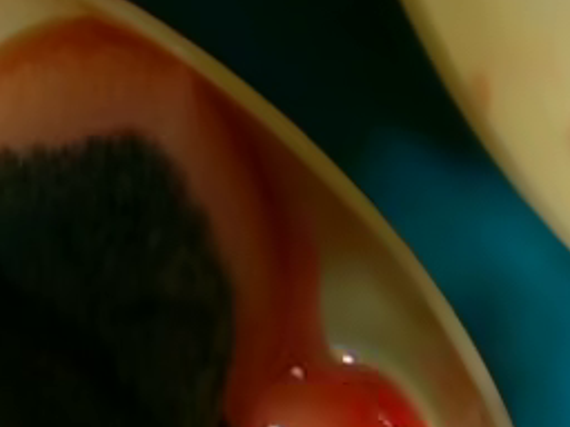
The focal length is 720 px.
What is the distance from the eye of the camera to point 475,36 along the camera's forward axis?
0.079 metres

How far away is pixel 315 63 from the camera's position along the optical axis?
0.283 ft

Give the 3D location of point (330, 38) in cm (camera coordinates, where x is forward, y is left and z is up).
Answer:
(8.5, -0.5, 2.0)

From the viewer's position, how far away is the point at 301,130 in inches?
3.52

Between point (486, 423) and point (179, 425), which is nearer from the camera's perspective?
point (179, 425)

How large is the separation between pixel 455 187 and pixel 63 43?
50 millimetres

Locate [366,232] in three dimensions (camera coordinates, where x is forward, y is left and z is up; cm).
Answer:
(9.3, -1.0, -0.2)

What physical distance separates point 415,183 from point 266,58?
2.4 cm

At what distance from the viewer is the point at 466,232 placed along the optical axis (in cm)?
9.6

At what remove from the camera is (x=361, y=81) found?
87mm

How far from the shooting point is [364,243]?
94mm

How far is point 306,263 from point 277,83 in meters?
0.024

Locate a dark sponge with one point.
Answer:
[34, 303]

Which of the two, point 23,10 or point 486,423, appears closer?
point 23,10

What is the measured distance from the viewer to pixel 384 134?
9.0 centimetres

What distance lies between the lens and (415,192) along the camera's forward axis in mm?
93

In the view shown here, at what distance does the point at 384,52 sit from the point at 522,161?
19 millimetres
